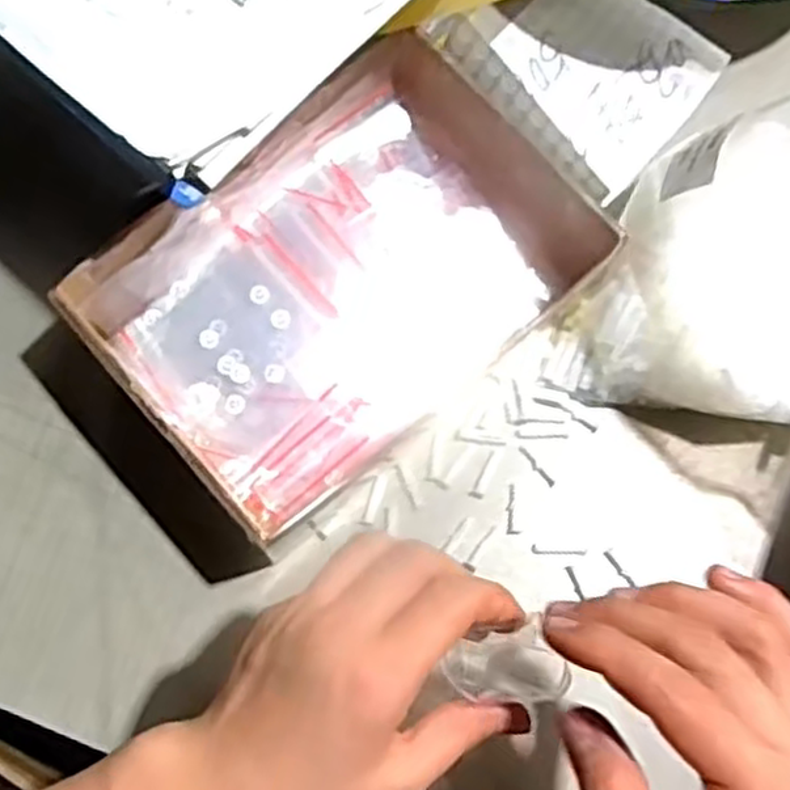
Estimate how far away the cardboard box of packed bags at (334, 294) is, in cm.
50.3
